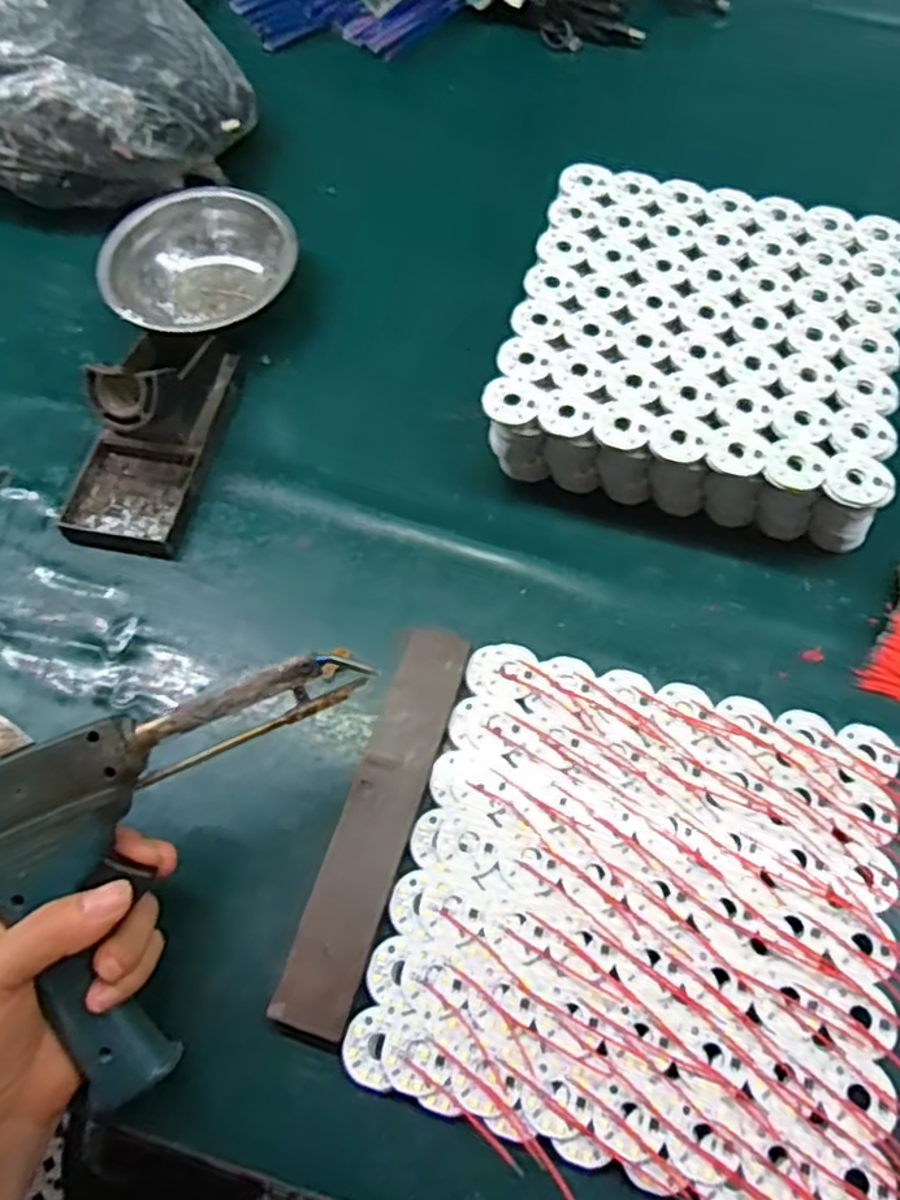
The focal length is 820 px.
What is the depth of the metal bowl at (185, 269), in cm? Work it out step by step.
Edges: (97, 260), (298, 260)
True span: about 14.0 cm
Span in the image = 298 - 97 = 201 px
Distance from the camera = focal length * true span / span in the image = 820 * 14.0 / 201 = 57.1 cm
